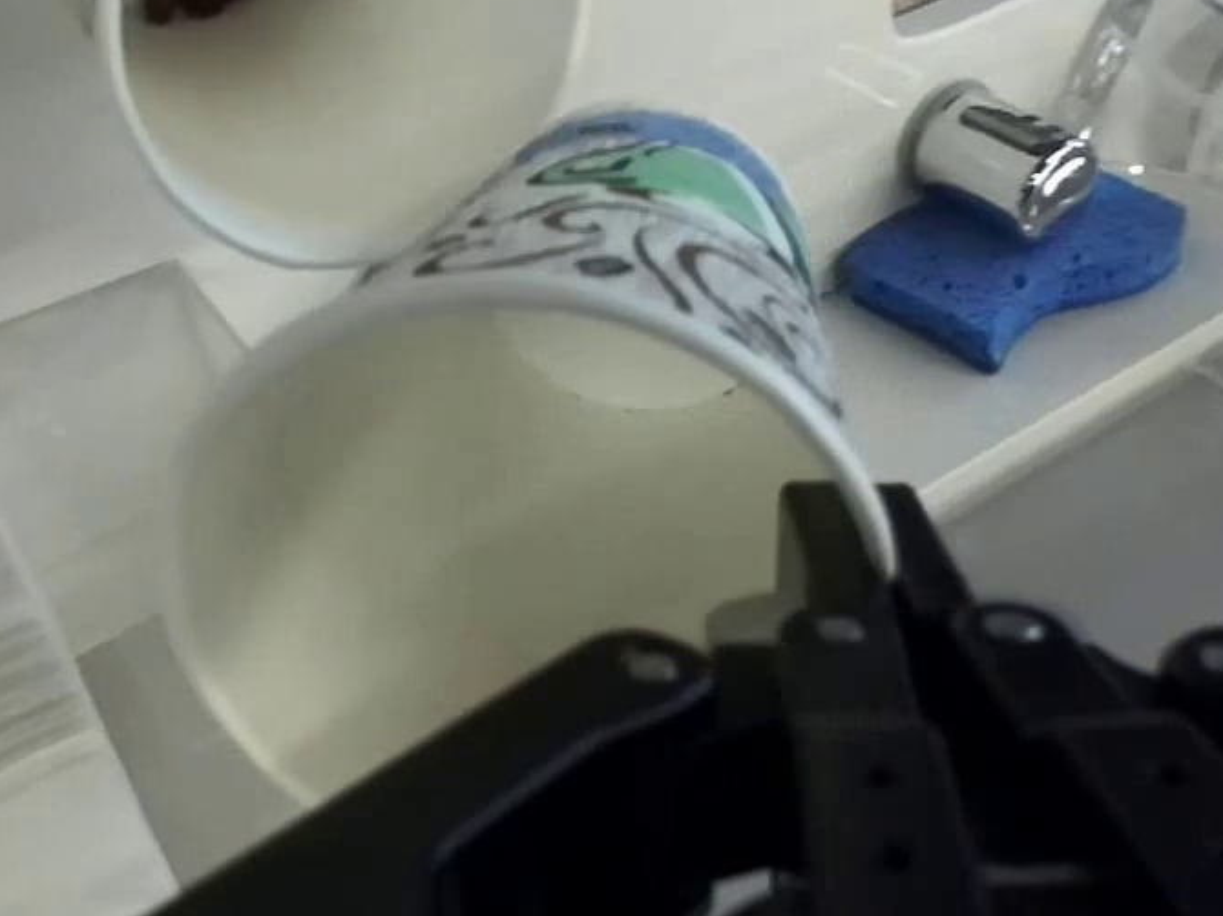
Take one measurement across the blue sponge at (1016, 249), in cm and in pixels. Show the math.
Physical size: about 10.8 cm
Endpoints: (889, 318), (1137, 186)
Apparent size = sqrt((1137 - 889)^2 + (318 - 186)^2) = 281 px
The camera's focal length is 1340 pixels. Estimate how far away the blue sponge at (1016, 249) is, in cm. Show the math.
Distance from the camera = focal length * physical size / apparent size = 1340 * 10.8 / 281 = 51.5 cm
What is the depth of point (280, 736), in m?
0.168
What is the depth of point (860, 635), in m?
0.125
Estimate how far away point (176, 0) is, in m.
0.306
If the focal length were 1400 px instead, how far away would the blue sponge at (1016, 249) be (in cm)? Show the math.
Distance from the camera = focal length * physical size / apparent size = 1400 * 10.8 / 281 = 53.8 cm
